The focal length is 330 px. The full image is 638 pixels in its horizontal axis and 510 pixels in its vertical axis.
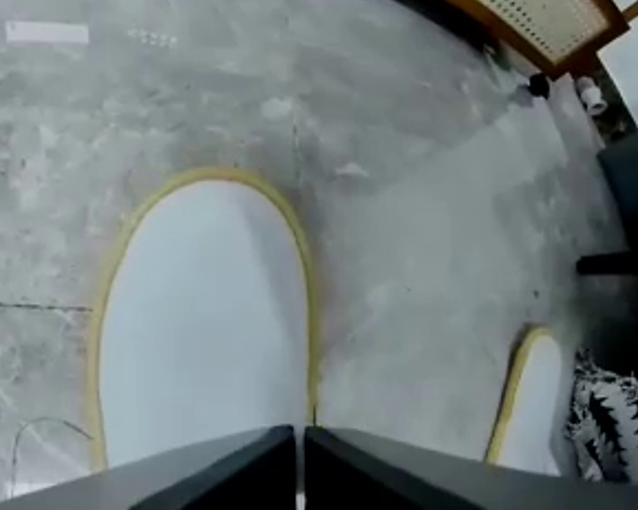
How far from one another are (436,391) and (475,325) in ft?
0.227

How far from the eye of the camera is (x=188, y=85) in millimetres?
192

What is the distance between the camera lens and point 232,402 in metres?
0.144

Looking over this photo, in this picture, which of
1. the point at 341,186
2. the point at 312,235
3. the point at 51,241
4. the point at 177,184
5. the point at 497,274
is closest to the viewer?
the point at 51,241

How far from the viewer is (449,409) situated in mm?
214

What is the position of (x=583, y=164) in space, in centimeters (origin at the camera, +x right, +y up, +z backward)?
(51.0, 17.7, -54.4)

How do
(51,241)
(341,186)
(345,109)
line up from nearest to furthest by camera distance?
1. (51,241)
2. (341,186)
3. (345,109)

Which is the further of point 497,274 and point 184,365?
point 497,274

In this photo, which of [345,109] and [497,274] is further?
[497,274]

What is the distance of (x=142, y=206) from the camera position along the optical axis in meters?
0.158

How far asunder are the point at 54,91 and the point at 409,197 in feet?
0.821

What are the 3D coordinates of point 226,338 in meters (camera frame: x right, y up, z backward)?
(-0.043, -0.039, -0.147)

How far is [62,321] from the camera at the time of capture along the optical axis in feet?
0.412

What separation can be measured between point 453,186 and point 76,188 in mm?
284

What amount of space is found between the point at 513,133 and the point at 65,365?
19.95 inches

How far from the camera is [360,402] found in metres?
0.183

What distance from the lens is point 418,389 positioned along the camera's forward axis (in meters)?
0.206

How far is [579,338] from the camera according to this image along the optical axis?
340 millimetres

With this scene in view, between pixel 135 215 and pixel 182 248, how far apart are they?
3.5cm

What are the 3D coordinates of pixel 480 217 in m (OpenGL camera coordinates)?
(0.150, 0.035, -0.295)

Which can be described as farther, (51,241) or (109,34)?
(109,34)

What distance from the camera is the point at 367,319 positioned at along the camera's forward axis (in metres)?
0.203

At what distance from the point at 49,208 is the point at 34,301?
4.7cm
